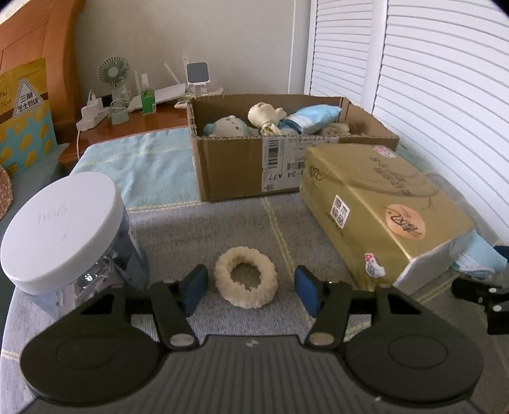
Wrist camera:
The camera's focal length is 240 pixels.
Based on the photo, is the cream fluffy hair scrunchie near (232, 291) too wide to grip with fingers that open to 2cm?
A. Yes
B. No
A.
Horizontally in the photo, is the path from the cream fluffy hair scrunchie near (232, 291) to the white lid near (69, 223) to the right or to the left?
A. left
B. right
A.
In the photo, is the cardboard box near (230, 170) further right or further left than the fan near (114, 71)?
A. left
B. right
B.
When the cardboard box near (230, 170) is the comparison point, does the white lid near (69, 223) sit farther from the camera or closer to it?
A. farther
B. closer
B.
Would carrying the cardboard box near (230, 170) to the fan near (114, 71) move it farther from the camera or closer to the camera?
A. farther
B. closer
A.
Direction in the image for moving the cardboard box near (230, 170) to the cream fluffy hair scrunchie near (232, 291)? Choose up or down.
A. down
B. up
A.
